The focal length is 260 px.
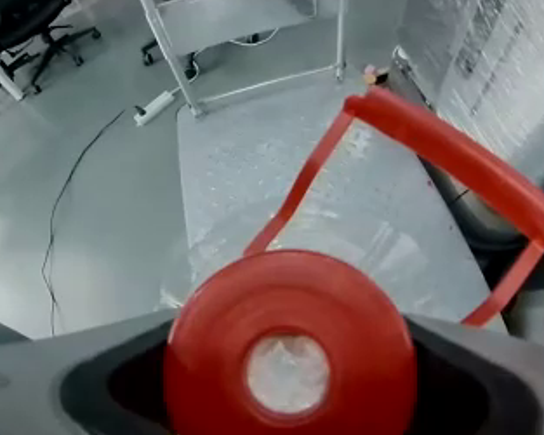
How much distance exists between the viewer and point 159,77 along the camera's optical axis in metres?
1.226

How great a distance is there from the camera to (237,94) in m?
0.781

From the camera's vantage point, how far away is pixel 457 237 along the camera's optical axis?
21.60 inches

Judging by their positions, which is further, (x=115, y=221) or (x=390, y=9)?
(x=390, y=9)

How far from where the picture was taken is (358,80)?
0.772m

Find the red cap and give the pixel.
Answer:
(287, 374)

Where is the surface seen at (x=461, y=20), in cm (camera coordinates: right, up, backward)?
(39.5, 40.7, -37.9)

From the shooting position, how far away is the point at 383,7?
1.268 m

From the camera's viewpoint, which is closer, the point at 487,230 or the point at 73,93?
the point at 487,230

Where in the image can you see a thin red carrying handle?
(468, 167)

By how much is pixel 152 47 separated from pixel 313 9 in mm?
1230

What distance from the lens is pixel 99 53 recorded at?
1.473 metres

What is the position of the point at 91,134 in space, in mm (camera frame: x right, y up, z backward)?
(-903, 384, -1141)

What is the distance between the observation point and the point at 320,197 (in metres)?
0.640

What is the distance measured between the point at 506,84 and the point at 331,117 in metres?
0.469

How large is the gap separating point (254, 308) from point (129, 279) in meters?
0.911

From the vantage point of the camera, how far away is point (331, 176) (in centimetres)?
65.8

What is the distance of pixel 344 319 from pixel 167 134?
1.143 m

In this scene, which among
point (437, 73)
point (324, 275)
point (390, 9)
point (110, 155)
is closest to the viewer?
point (324, 275)
